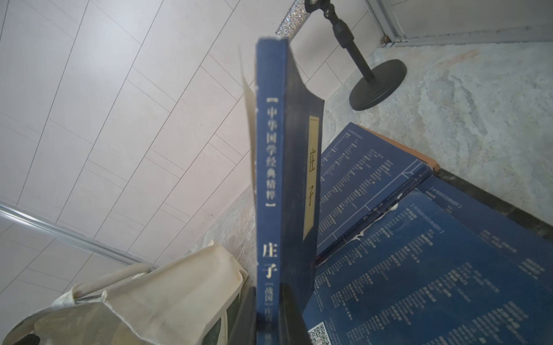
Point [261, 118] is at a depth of 7.7 cm.
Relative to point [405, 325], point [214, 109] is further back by 43.7 cm.
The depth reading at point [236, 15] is 49.2 cm.
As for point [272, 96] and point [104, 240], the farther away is point [104, 240].
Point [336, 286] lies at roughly 21.5 cm from the camera.
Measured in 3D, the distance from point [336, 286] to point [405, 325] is 7.0 cm.
